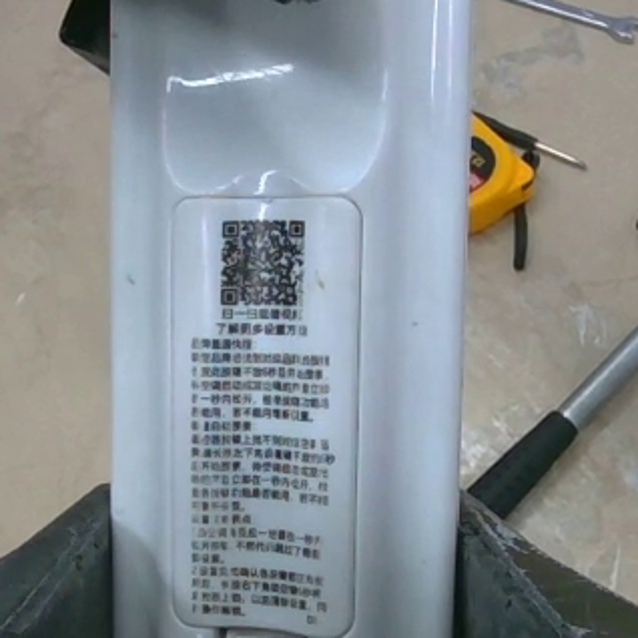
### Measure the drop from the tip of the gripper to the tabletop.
20.1 centimetres

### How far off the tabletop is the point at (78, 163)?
0.0 centimetres

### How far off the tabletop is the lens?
33.8 centimetres

